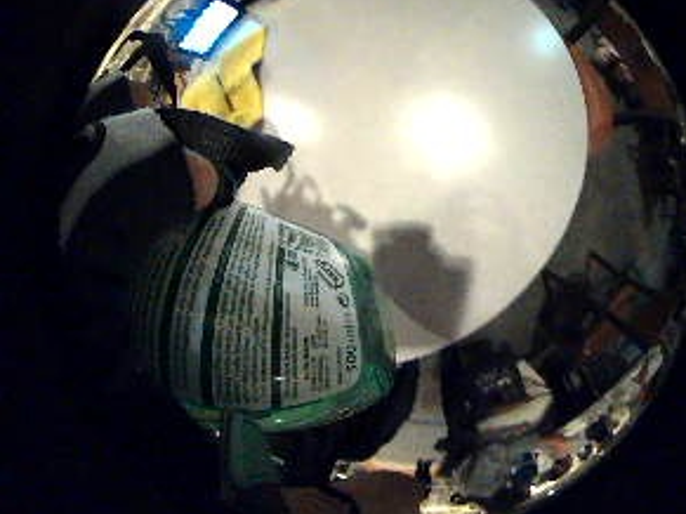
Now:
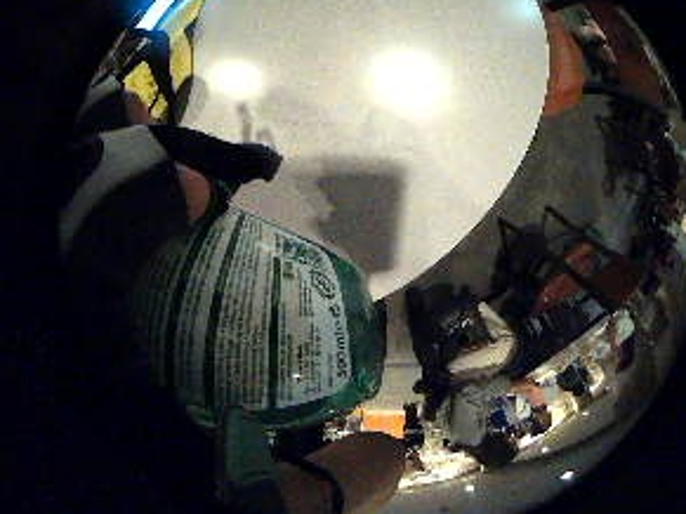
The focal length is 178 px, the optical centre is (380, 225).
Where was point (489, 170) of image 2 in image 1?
[541, 225]
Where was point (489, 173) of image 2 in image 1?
[541, 228]
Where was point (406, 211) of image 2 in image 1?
[461, 268]
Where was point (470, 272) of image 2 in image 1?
[515, 332]
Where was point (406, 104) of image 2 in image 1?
[463, 163]
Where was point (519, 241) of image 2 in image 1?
[563, 293]
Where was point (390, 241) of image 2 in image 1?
[441, 298]
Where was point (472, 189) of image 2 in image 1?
[526, 245]
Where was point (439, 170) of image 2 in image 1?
[495, 228]
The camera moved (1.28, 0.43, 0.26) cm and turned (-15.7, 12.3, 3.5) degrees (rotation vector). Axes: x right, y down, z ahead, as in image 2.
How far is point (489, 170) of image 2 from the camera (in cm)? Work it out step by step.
Match in image 1: (541, 225)
Lens distortion: too large to triangulate
Depth by eye ≈ 12.3 cm
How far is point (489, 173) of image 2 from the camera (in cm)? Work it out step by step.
Match in image 1: (541, 228)
Lens distortion: too large to triangulate
Depth by eye ≈ 12.4 cm
